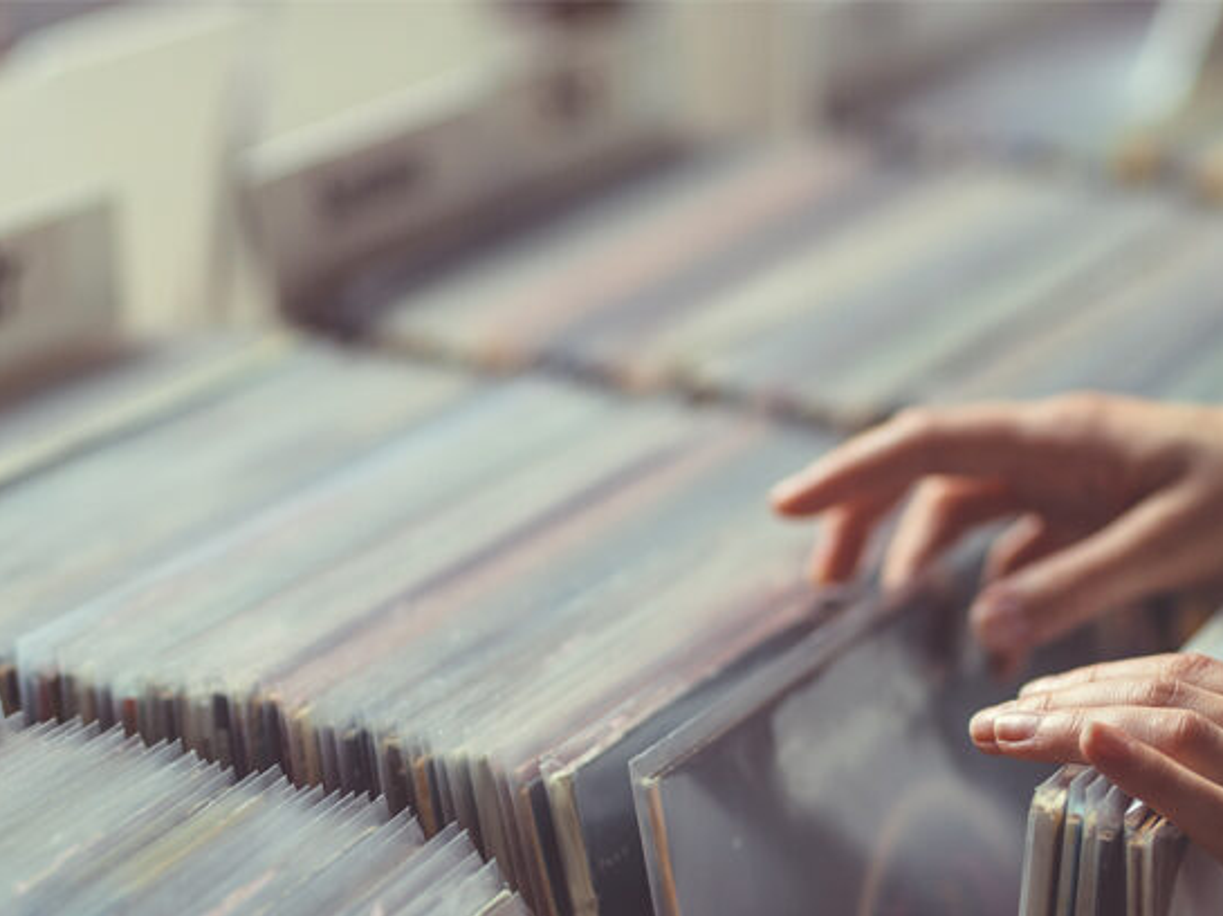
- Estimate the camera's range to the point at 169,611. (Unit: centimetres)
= 94.4
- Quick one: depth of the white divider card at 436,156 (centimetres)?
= 127.0
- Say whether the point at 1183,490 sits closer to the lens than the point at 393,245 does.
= yes
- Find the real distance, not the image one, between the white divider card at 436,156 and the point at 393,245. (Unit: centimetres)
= 4.0
